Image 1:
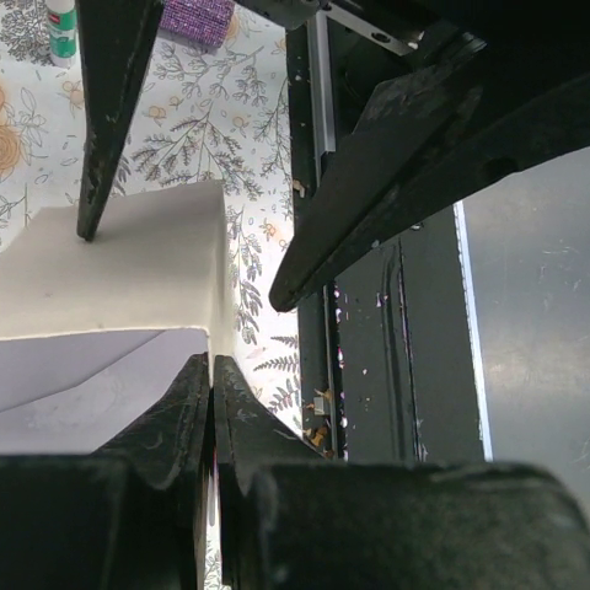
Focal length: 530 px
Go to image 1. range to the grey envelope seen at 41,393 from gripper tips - 9.5 inches
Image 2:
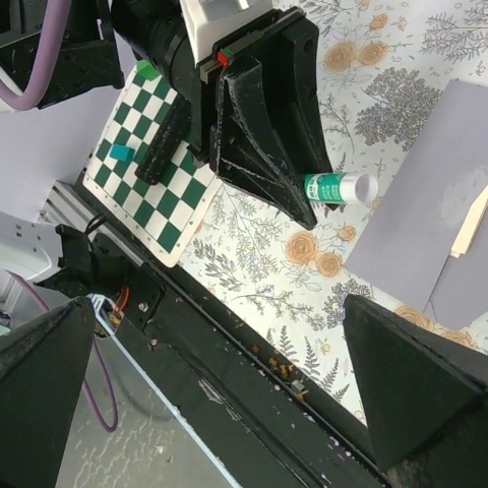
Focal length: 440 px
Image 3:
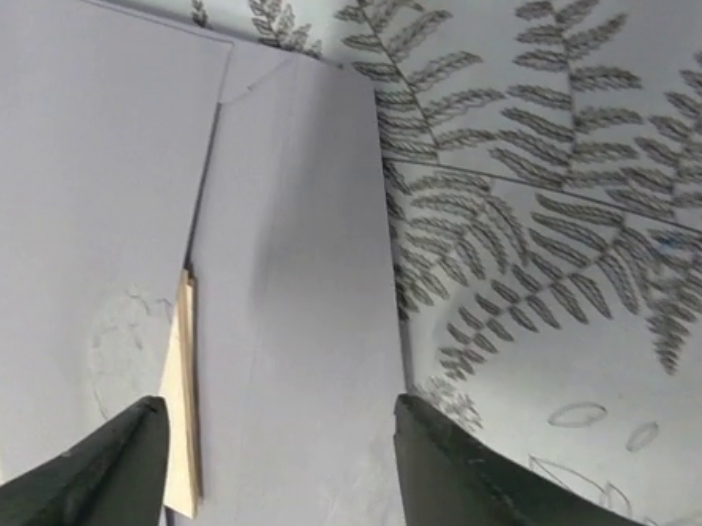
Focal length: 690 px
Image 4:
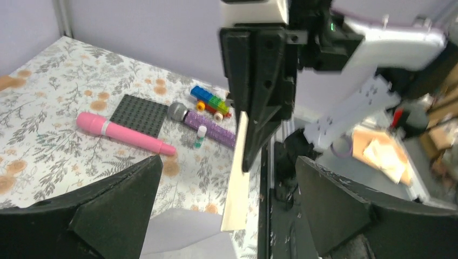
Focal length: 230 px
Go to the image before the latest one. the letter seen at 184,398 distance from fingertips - 2.6 inches
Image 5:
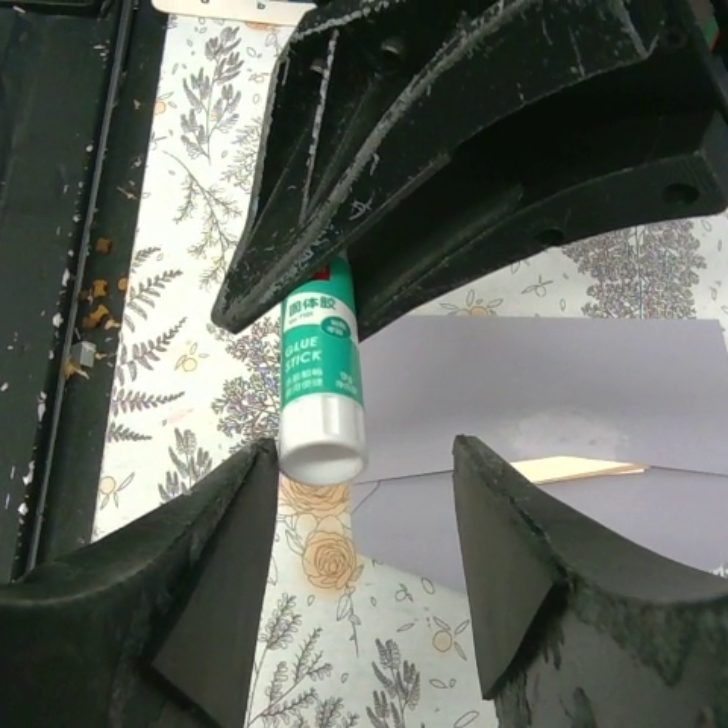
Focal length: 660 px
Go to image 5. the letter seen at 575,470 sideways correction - right by 4.3 inches
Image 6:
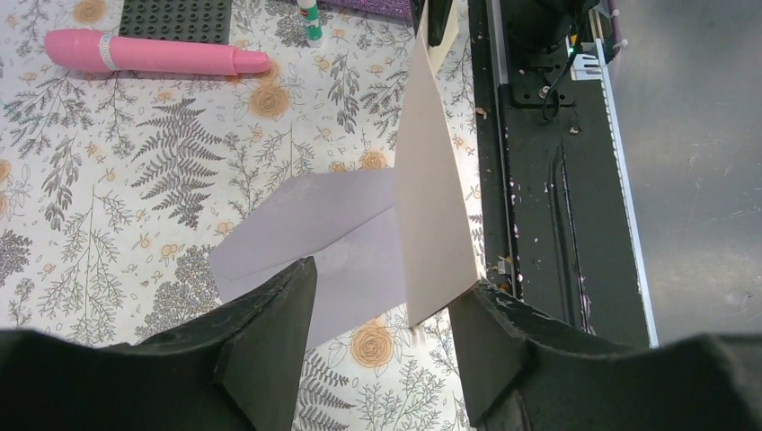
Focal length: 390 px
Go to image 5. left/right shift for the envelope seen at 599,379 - right by 5.1 inches
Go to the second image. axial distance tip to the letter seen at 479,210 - 8.0 inches
